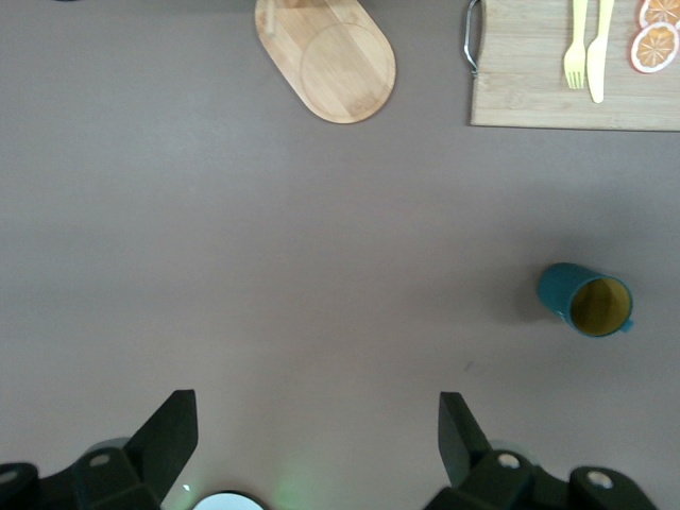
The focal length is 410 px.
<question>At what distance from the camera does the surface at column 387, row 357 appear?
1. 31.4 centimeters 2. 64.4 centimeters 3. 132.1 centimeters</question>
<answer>2</answer>
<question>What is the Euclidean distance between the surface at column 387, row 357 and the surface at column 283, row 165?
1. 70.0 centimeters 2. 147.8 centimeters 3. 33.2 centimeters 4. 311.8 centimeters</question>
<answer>3</answer>
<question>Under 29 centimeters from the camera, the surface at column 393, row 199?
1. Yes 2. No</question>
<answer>2</answer>
